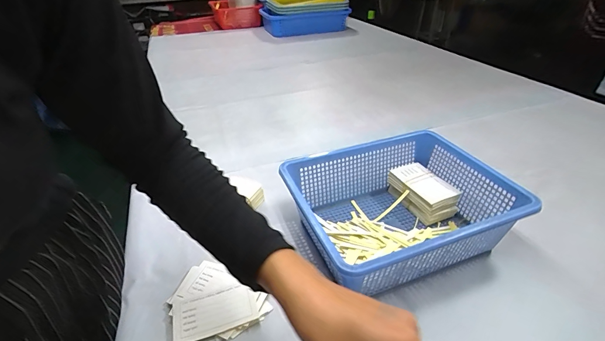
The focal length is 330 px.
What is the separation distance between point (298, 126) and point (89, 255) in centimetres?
55.4

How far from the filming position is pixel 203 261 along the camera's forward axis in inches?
18.85

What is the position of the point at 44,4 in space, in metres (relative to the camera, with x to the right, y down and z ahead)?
(-0.139, -0.089, 0.177)

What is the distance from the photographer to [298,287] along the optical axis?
0.779 feet

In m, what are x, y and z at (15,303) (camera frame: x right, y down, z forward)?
(-0.251, 0.117, 0.287)

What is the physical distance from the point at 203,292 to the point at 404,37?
153.9 cm

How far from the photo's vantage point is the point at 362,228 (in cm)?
51.6

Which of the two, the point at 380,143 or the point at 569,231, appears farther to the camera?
the point at 569,231

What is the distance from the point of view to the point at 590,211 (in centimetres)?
65.6

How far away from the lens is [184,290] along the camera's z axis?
0.44 m

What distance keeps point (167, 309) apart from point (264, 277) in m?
0.25

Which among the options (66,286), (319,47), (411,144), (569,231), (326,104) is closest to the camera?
(66,286)

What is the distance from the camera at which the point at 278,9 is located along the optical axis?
5.921ft

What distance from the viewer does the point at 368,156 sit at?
22.54 inches

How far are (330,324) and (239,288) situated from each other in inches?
9.46

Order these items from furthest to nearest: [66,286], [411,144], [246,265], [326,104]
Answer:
[326,104] → [411,144] → [66,286] → [246,265]

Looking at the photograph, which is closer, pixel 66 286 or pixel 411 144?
pixel 66 286

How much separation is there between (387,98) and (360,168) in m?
0.46

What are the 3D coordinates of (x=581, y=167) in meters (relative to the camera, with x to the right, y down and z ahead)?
(0.556, -0.005, 0.652)

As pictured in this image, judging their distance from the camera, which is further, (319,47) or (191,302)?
(319,47)

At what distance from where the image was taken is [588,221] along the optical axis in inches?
26.07

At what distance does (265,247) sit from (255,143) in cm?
55.5

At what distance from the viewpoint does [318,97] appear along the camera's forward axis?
100.7cm
